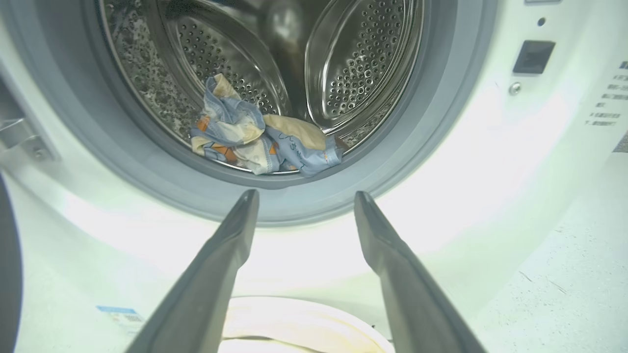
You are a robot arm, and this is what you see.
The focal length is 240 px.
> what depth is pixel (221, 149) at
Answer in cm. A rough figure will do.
Depth: 31 cm.
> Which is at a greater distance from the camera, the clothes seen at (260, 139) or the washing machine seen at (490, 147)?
The clothes.
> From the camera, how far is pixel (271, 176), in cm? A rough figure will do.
The depth is 30 cm.
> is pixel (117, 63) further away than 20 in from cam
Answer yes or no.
No.
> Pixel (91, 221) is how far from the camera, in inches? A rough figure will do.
It's about 10 in away.
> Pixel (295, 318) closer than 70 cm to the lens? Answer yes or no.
Yes.
